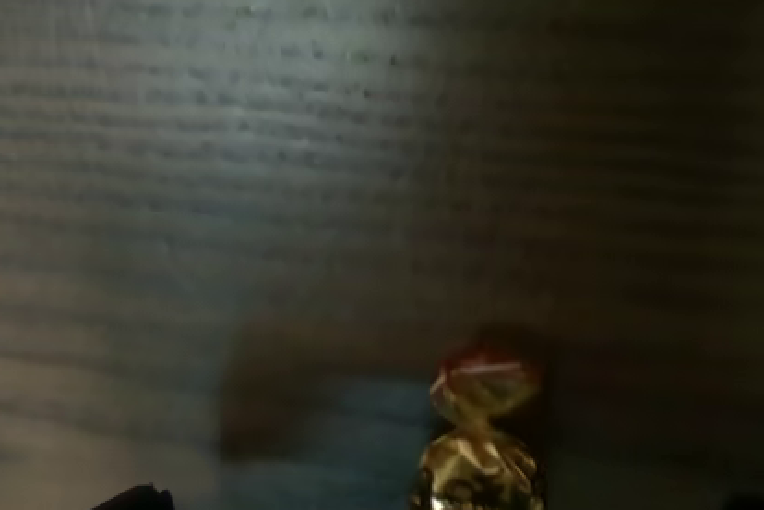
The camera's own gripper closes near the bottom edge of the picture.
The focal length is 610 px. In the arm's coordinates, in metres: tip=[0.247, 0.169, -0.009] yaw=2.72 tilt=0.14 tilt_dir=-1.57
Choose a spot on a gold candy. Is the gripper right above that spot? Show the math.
Gold candy: pixel (475, 496)
Where the gripper would land: (454, 492)
Offset right in the picture ≈ 0.004 m
Offset up in the picture ≈ 0.002 m
Picture right, in the arm's axes = (cos(yaw), sin(yaw)) = (cos(2.72), sin(2.72)) = (-0.912, 0.409)
Picture up, in the arm's axes = (-sin(yaw), cos(yaw)) = (-0.409, -0.912)
Move = offset right · picture right + offset up · picture up = 0.004 · (-0.912, 0.409) + 0.002 · (-0.409, -0.912) = (-0.004, 0.000) m
New position = tip + move = (0.247, 0.169) + (-0.004, 0.000) = (0.243, 0.169) m
Distance to move = √((-0.004)² + 0.000²) = 0.004 m
Lined up (within 0.02 m)? 0.004 < 0.02, so yes
